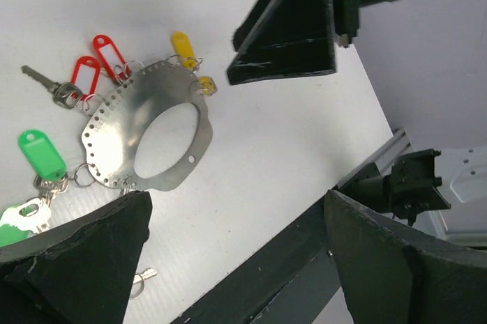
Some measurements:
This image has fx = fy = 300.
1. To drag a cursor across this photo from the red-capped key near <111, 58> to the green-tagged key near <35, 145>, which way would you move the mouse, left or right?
left
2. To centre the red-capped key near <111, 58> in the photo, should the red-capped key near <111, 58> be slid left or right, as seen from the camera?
right
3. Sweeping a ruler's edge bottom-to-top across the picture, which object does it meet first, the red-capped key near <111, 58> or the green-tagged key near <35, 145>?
the green-tagged key
